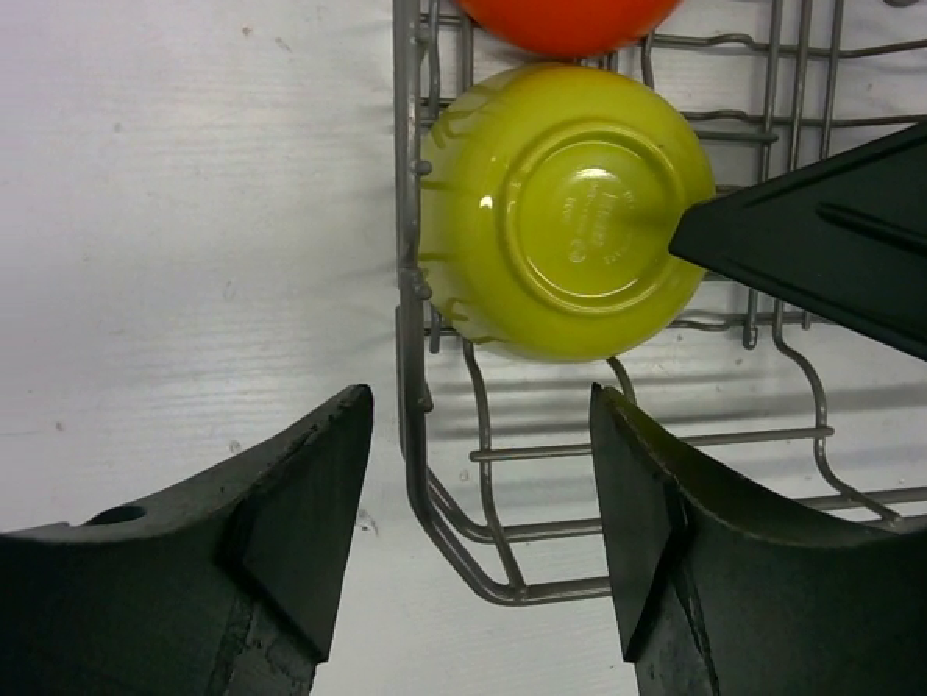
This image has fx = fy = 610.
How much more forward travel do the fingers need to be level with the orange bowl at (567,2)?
Something like 5 inches.
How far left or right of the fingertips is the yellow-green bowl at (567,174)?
1 inch to the right to line up with the yellow-green bowl at (567,174).
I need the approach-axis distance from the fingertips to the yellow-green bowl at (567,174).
Estimated 3 inches.
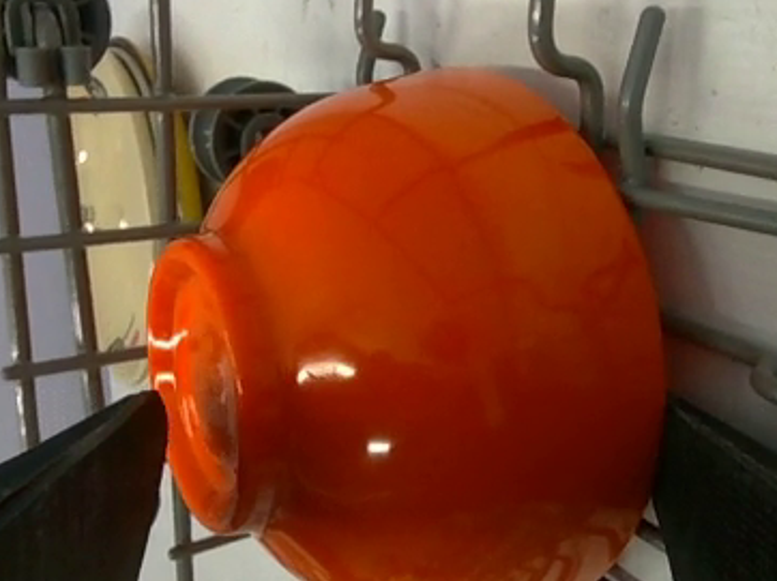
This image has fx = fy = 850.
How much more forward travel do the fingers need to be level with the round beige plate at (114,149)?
Something like 8 inches.
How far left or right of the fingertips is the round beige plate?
5 inches to the left to line up with the round beige plate.
